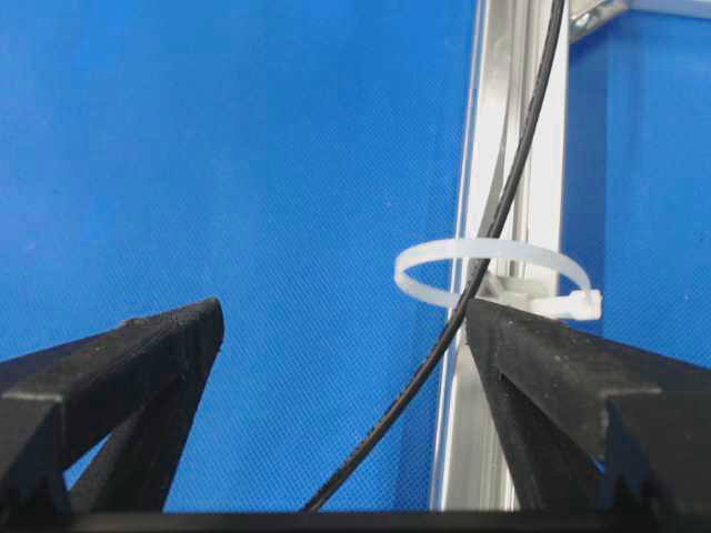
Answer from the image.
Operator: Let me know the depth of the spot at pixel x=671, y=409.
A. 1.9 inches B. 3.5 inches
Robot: B
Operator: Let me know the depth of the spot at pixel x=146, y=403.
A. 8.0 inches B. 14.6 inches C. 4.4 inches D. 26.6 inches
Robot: C
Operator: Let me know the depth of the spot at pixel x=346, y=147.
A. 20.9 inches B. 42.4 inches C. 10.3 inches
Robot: C
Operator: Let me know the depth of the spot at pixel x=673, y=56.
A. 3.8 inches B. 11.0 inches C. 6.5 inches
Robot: B
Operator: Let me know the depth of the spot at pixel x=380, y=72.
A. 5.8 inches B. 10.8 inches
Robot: B
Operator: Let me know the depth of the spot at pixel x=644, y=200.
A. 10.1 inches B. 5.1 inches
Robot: A
